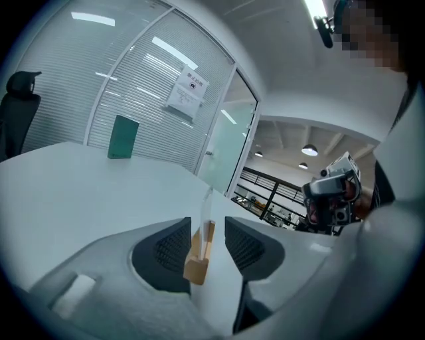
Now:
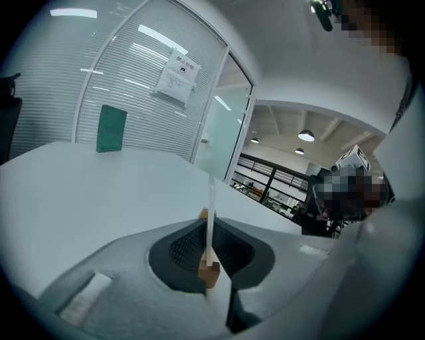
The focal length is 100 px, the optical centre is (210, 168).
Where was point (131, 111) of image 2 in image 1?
[142, 119]
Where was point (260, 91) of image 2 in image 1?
[265, 106]
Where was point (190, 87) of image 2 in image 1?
[198, 103]
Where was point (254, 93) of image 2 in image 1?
[259, 108]
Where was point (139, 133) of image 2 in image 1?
[148, 142]
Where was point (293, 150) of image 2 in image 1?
[297, 164]
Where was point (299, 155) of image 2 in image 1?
[302, 170]
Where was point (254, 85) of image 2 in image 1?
[258, 101]
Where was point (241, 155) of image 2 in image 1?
[244, 168]
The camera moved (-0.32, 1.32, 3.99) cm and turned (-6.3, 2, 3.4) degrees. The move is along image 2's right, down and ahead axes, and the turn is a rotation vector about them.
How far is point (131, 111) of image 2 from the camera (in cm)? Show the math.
Same point in image 1: (142, 119)
Lens distortion: too large to triangulate
Depth by eye ≈ 59.7 cm
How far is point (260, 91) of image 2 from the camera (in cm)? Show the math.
Same point in image 1: (265, 106)
Lens distortion: too large to triangulate
Depth by eye ≈ 166.9 cm
